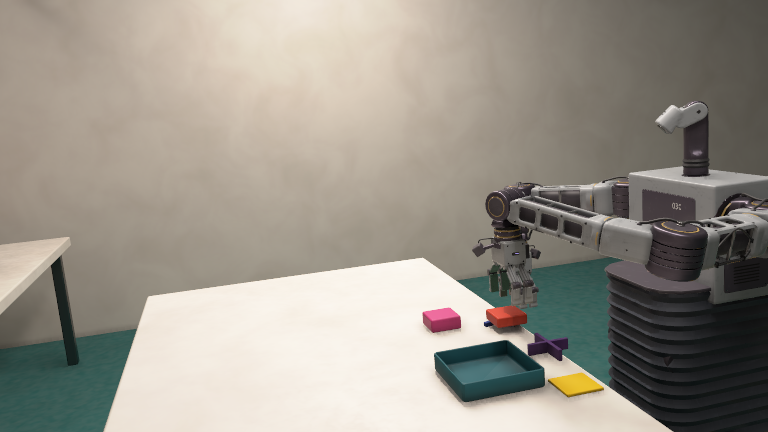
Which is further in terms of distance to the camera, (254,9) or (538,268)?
(538,268)

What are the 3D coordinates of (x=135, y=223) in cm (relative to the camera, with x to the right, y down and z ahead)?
(-170.6, 5.1, 455.9)

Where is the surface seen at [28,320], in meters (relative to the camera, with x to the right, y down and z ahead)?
(-2.399, 0.705, 4.482)

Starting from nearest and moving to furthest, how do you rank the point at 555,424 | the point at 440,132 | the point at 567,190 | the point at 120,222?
the point at 555,424, the point at 567,190, the point at 120,222, the point at 440,132

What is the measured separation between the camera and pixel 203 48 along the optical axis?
4496mm

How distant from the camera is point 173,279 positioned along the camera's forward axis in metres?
4.681

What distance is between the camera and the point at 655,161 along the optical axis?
5519 mm

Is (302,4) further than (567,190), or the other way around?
(302,4)

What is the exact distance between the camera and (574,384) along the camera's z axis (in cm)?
148.1

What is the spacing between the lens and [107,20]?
432.2 cm

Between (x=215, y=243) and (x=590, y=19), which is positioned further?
(x=590, y=19)

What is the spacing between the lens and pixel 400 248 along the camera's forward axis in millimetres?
5072

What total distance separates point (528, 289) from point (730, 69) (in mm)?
4969

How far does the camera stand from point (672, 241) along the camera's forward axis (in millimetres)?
1270

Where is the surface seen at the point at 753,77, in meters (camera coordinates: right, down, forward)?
(3.134, -1.175, 5.634)

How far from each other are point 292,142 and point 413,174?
93.9 centimetres

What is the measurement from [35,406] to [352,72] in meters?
2.892

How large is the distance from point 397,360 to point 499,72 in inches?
147.44

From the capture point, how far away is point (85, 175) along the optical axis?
4432 millimetres

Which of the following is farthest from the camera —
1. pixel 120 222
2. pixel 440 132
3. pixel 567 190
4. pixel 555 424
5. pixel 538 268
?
pixel 538 268

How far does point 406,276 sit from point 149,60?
2833 millimetres

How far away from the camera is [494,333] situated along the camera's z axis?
72.72 inches

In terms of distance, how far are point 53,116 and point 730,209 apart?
410.6 centimetres
